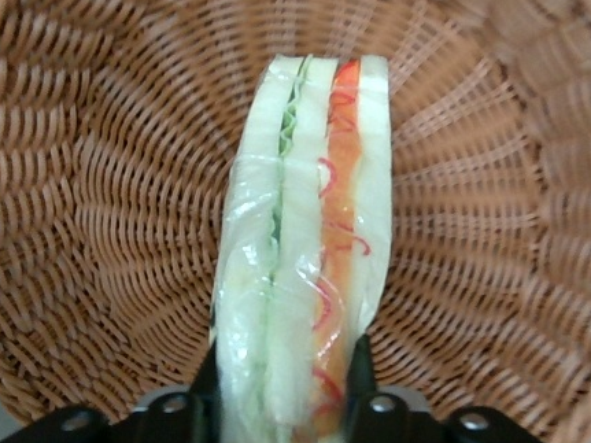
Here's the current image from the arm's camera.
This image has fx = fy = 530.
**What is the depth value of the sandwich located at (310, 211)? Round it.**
approximately 15cm

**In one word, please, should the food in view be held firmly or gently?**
Gently

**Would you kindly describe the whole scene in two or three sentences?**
A sandwich in clear plastic wrap is seen from above against the inside of a brown woven basket. It has pale bread with a green layer and an orange layer with red streaks. Black gripper parts with metal screws are visible along the bottom edge.

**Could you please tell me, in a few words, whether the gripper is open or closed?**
Partly open, around the sandwich

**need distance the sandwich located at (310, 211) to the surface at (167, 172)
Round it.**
approximately 12cm

